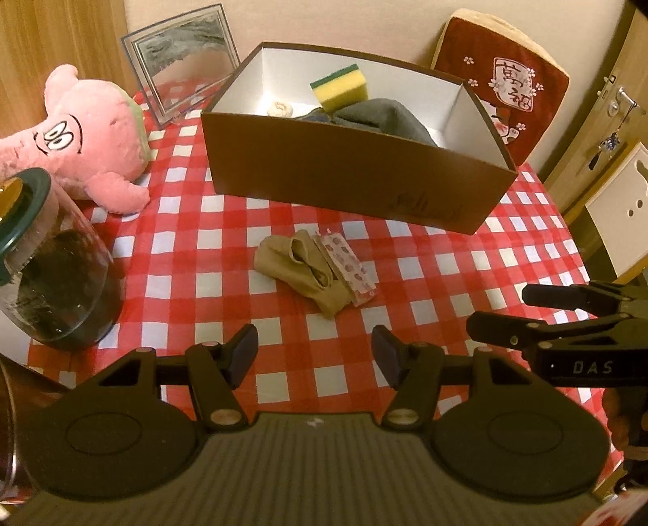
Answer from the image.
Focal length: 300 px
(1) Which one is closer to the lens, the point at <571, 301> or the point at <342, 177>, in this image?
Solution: point at <571, 301>
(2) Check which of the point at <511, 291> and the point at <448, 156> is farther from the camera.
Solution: point at <511, 291>
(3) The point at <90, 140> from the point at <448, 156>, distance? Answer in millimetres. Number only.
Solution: 372
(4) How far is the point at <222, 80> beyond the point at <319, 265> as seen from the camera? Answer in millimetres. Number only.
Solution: 177
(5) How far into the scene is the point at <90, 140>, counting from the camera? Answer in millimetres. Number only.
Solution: 238
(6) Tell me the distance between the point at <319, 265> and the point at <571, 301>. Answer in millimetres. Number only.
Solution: 236
